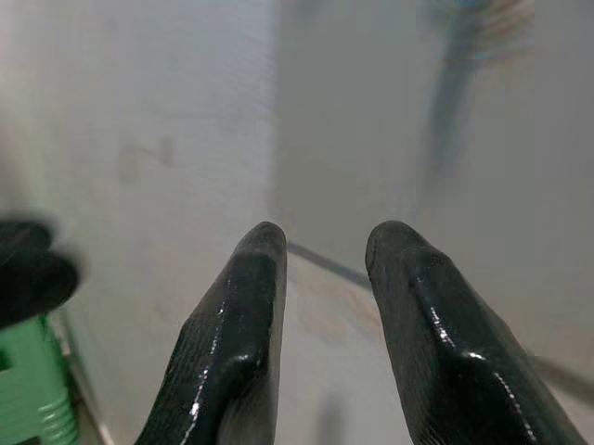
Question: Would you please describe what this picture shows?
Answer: Two black gripper fingers point toward a blurry pale grey-white surface, with another dark shape at the left edge and part of a green plastic object in the lower left corner.

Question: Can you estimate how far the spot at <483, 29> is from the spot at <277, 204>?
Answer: 11.6 cm

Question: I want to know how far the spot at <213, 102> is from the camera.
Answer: 22.2 cm

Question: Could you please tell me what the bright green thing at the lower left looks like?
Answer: It looks like a green plastic object, possibly a stool or a container, that is only partly in view.

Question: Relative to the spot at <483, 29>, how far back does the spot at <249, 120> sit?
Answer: 9.4 cm

